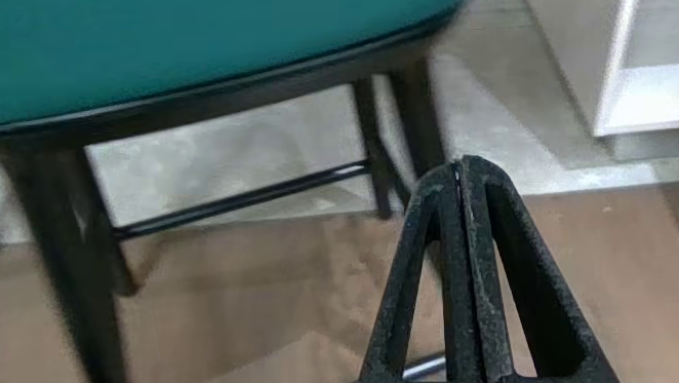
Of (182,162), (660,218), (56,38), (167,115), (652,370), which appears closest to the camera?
(56,38)

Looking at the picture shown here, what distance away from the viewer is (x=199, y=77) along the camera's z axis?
1.225 feet

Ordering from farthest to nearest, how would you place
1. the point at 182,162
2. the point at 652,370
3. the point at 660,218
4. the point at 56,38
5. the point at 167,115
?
the point at 182,162 → the point at 660,218 → the point at 652,370 → the point at 167,115 → the point at 56,38

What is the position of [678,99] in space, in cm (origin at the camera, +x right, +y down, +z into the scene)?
(53.9, -14.7, 100.4)

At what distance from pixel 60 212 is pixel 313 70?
0.209 meters

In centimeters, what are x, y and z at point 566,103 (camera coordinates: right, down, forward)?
(43.0, -16.7, 121.9)

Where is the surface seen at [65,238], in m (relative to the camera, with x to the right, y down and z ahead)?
(-0.191, 0.033, 0.485)

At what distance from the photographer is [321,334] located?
0.912m

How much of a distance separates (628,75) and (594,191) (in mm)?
205

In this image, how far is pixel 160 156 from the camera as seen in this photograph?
4.001 feet

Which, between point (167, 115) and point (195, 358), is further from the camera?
point (195, 358)

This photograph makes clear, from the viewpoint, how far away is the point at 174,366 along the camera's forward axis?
0.902 meters

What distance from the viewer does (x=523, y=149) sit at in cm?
113.7

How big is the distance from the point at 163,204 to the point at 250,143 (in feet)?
0.639

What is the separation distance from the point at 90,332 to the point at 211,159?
27.14 inches

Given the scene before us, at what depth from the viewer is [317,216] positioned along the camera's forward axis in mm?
1072

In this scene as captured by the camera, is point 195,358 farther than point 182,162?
No

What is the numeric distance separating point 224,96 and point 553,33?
36.23 inches

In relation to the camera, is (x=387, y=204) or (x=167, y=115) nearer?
(x=167, y=115)

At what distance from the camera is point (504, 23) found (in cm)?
143.9

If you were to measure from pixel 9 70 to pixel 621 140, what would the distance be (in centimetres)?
100.7

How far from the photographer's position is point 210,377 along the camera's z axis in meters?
0.885

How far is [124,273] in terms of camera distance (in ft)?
3.161
